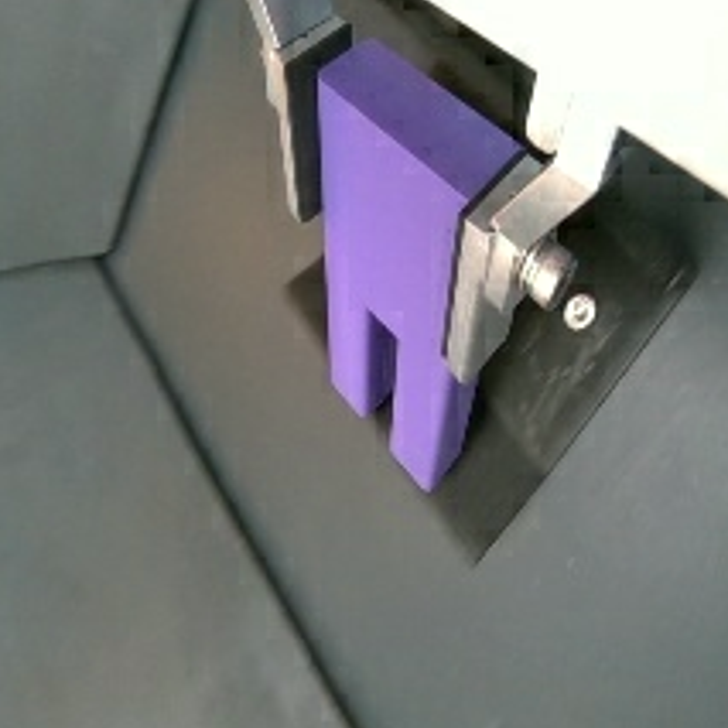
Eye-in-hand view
estimated depth of the spot at pixel [517, 11] (mm) ... 74
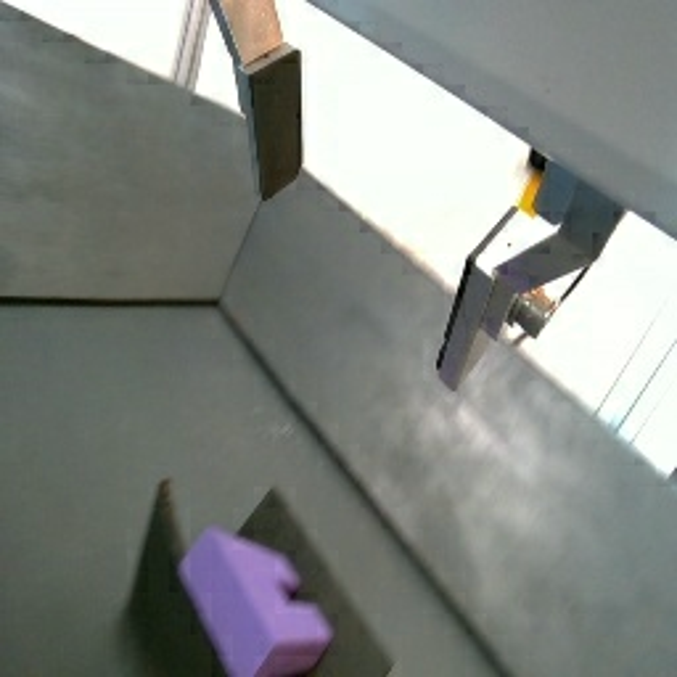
estimated depth of the spot at pixel [109, 133] (mm) ... 437
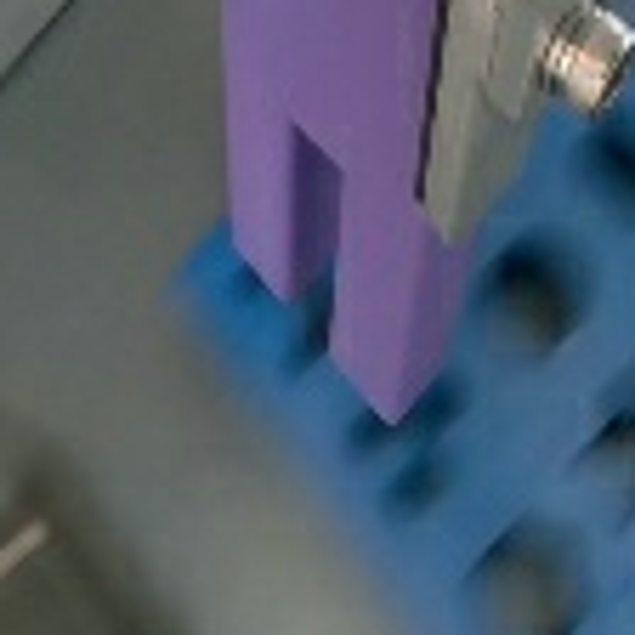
estimated depth of the spot at pixel [48, 354] (mm) ... 479
